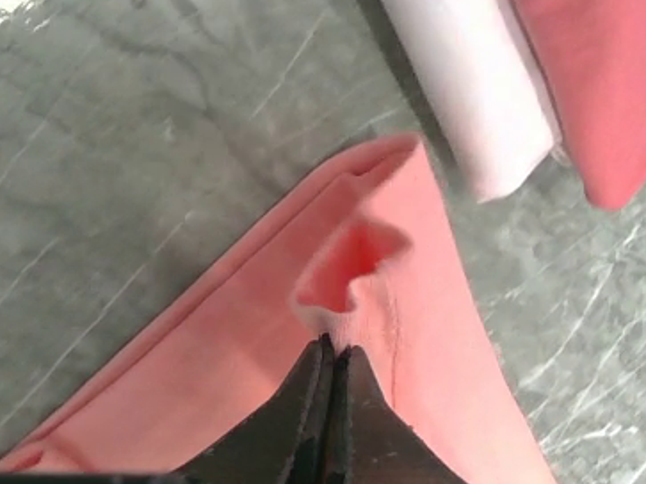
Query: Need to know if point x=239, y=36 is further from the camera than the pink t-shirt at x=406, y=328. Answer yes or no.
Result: no
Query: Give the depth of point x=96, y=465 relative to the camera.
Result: approx. 0.201m
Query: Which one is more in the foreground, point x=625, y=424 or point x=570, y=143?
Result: point x=570, y=143
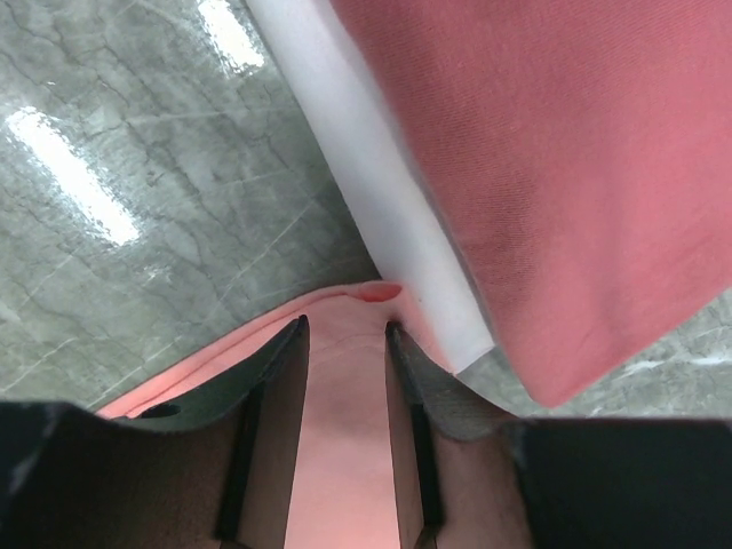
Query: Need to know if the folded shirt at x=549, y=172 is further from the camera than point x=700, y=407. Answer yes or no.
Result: no
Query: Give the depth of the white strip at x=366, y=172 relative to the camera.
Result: approx. 0.126m
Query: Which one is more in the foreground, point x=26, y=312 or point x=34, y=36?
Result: point x=34, y=36
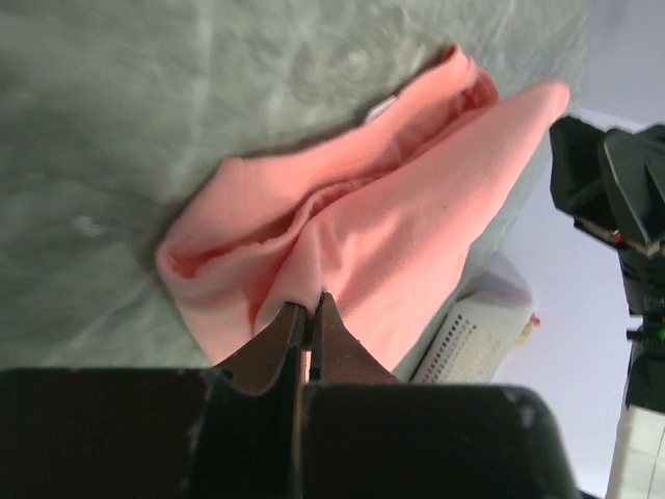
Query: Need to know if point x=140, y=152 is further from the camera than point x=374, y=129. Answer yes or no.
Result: no
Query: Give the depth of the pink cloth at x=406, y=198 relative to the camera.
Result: approx. 0.169m
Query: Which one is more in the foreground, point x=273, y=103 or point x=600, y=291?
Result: point x=273, y=103
